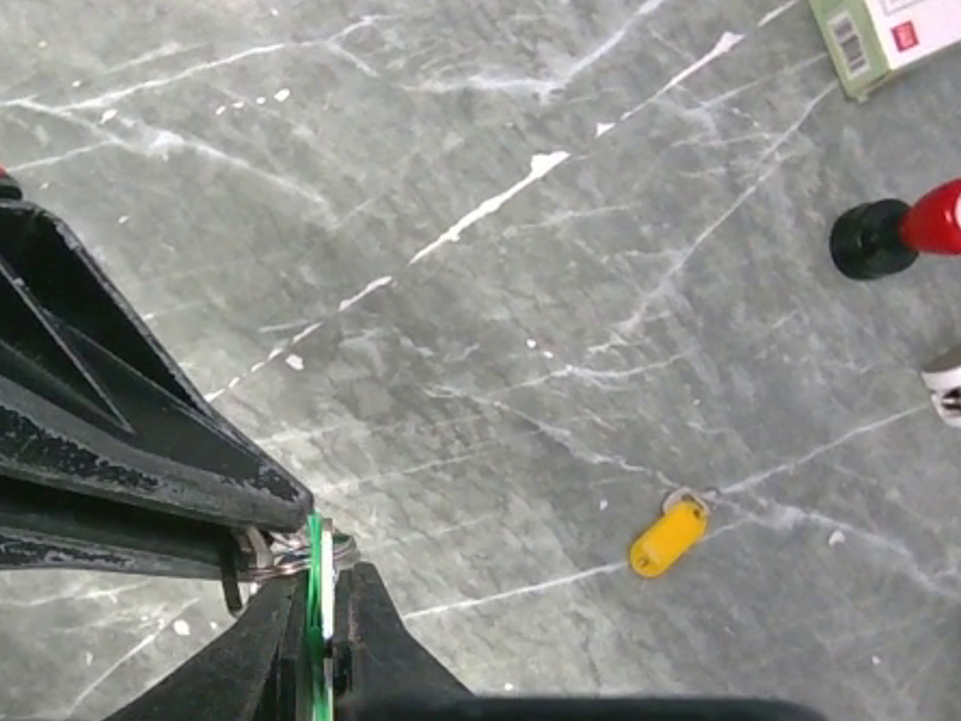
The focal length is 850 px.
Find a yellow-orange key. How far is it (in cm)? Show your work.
Pixel: (683, 523)
Edge pixels: (633, 568), (701, 501)
Size in the image = √((701 − 633)² + (568 − 501)²) = 95 px
Actual size ≈ 5.1 cm
Distance = focal length × actual size / size in the image = 850 × 5.1 / 95 = 45.6 cm
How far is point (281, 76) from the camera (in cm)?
41.0
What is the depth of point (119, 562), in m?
0.147
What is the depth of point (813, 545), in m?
0.470
